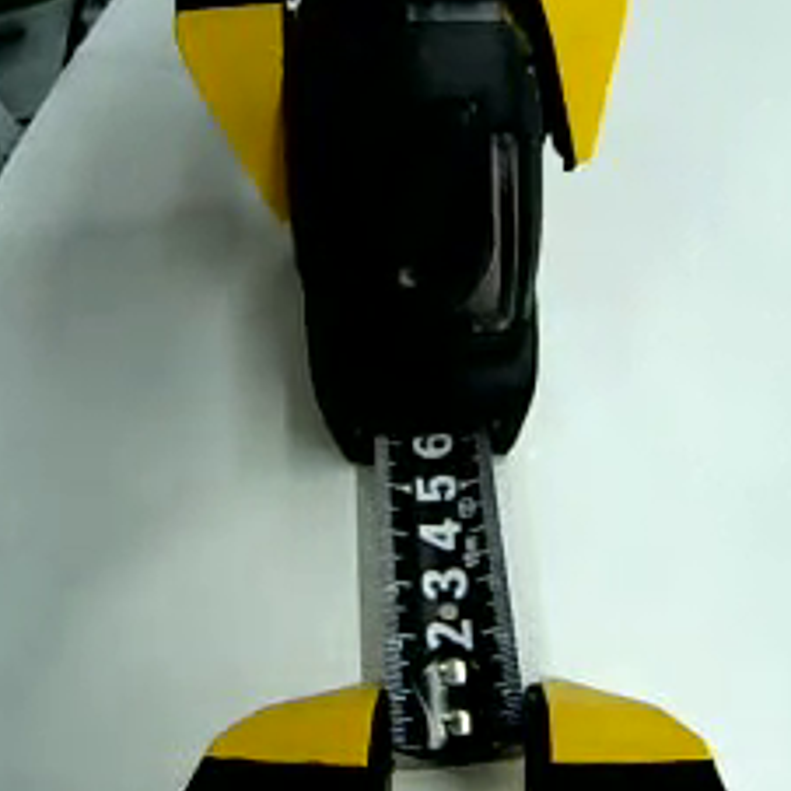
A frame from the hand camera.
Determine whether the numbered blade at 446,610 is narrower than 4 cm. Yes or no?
Yes
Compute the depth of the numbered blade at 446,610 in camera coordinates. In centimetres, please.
~12.5 cm
